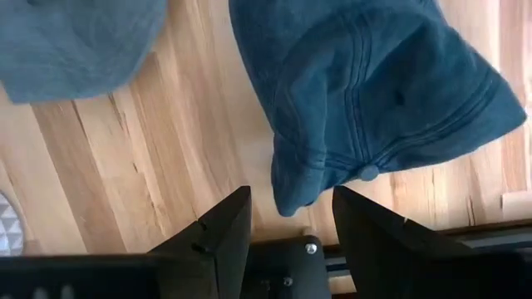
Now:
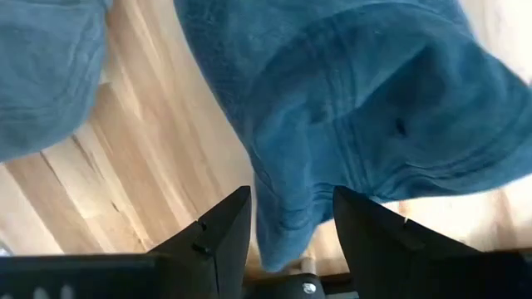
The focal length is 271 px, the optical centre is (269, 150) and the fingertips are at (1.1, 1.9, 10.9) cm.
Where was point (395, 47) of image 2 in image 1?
[402, 24]
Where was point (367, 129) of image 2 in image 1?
[370, 102]
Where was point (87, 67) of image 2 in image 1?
[146, 31]
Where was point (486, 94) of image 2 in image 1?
[462, 63]
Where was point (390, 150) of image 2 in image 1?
[388, 122]
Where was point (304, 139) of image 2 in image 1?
[327, 97]
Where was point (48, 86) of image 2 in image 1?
[103, 48]
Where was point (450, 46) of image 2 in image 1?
[438, 25]
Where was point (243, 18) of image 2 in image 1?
out of view
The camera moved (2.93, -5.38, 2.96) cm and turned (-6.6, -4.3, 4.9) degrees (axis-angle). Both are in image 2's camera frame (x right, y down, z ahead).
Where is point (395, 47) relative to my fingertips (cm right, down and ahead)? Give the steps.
In image 1: (402, 24)
Lens distortion: small
Corrected for the turn = (402, 24) rotated by (6.6, 4.3, -4.9) degrees = (424, -36)
Shift in y = -36 - 47 = -83 px
Pixels from centre = -36 - 150 = -186 px
Depth = (focal length * move down - pixels from centre * move ahead) / shift = (271 * (-5.38) - (-186) * 2.96) / (-83) = (-1457.98 - (-550.56)) / (-83) = -907.42 / (-83) = 10.9 cm
Right of the camera = (x - centre x) * depth / focal length = (395 - 269) * 10.9 / 271 = 5.1 cm
Down from the camera = (y - centre y) * depth / focal length = (47 - 150) * 10.9 / 271 = -4.1 cm
From the fingertips = (right, down, depth) - fingertips = (5.1, -4.1, 10.9) - (1.1, 1.9, 10.9) = (4.0, -6.0, 0.0) cm
Would closing now pinch that exact spot? no
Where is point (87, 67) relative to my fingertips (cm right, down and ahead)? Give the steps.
In image 1: (146, 31)
Lens distortion: small
Corrected for the turn = (146, 31) rotated by (6.6, 4.3, -4.9) degrees = (152, 7)
Shift in x = 152 - 87 = 65 px
Pixels from centre = 152 - 269 = -117 px
Depth = (focal length * move right - pixels from centre * move ahead) / shift = (271 * 2.93 - (-117) * 2.96) / 65 = (794.03 - (-346.32)) / 65 = 1140.35 / 65 = 17.5 cm
Right of the camera ~ -11.9 cm
Down from the camera ~ -5.4 cm
From the fingertips = (right, down, depth) - fingertips = (-11.9, -5.4, 17.5) - (1.1, 1.9, 10.9) = (-13.0, -7.3, 6.6) cm
Would closing now pinch that exact spot? no
